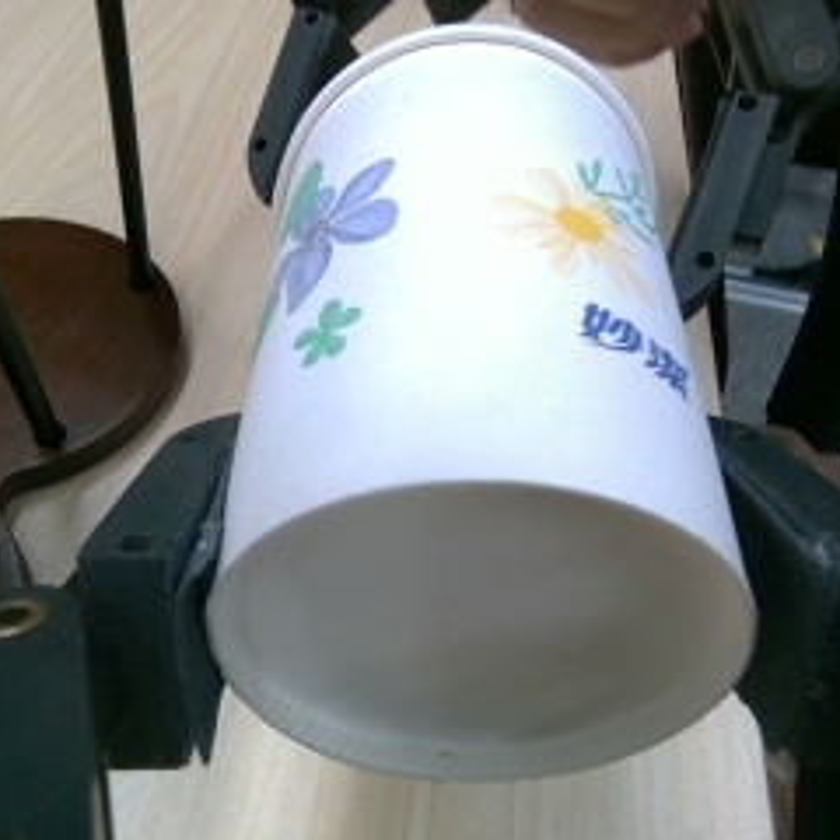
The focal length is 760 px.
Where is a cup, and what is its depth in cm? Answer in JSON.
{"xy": [484, 607], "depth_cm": 6.7}
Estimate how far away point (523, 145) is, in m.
0.081
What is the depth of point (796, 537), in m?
0.069
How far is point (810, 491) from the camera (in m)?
0.074
